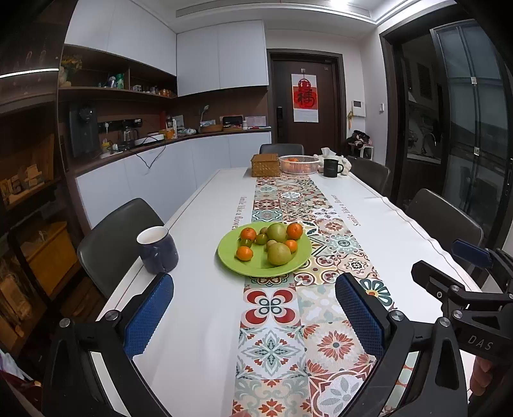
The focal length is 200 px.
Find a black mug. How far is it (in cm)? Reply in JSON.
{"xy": [330, 171], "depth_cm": 103.3}
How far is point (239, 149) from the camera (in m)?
2.08
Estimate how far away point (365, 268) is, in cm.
38.1
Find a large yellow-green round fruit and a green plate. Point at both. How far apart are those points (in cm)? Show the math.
Large yellow-green round fruit: pixel (278, 252), depth: about 40.0 cm
Green plate: pixel (259, 268), depth: about 40.5 cm
Difference in the image plane: about 5.3 cm
Depth difference = 40.5 - 40.0 = 0.5 cm
Straight-line distance = sqrt(difference in the image plane^2 + depth difference^2) = sqrt(5.3^2 + 0.5^2) = 5.3 cm
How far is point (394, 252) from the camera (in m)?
0.41
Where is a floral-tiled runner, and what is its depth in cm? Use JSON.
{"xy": [303, 362], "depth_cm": 22.0}
